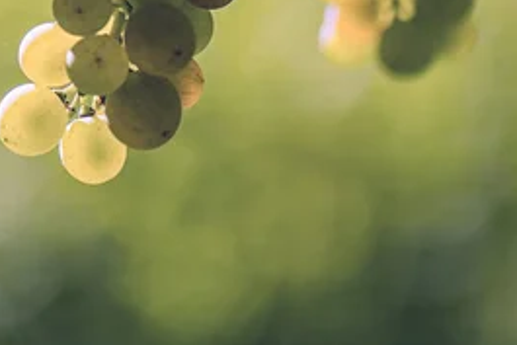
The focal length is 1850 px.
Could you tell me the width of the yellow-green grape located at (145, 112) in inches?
0.6
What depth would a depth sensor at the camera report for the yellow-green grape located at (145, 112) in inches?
15.1
